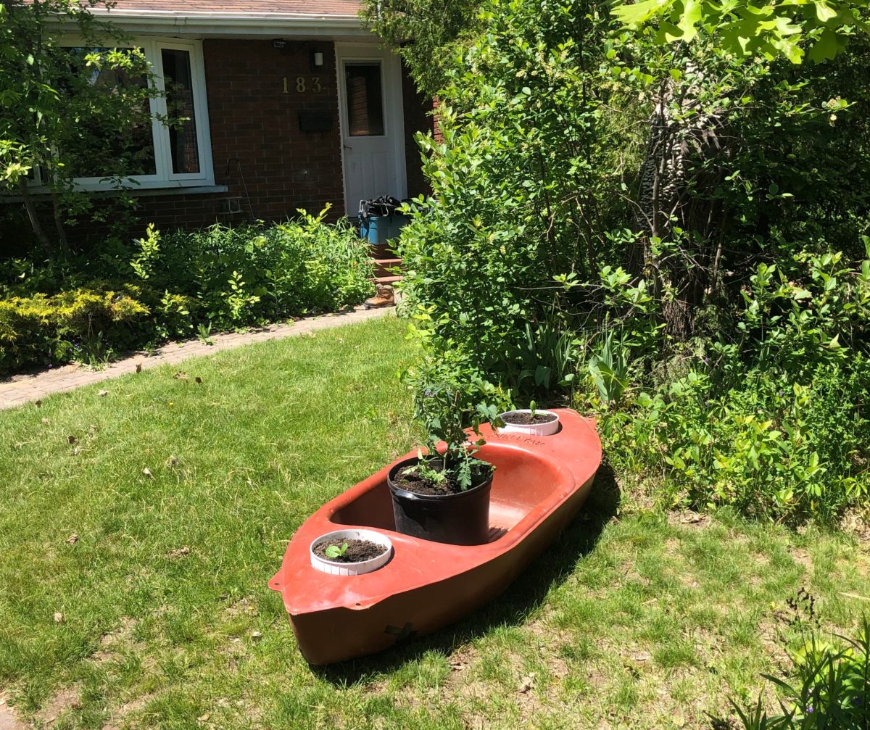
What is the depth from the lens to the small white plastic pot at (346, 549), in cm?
301.7
